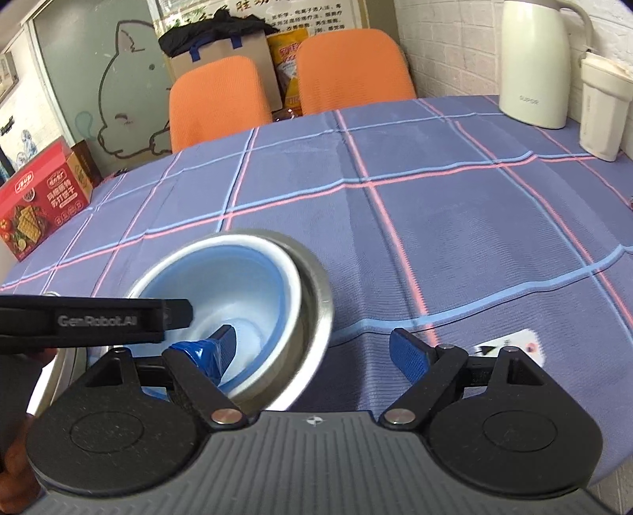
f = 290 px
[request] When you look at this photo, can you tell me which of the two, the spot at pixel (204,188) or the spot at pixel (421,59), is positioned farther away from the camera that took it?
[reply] The spot at pixel (421,59).
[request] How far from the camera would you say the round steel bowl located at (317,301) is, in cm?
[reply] 13.9 centimeters.
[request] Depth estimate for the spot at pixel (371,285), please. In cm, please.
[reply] 19.3 centimeters.
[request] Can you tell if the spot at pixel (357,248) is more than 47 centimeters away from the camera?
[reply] No.
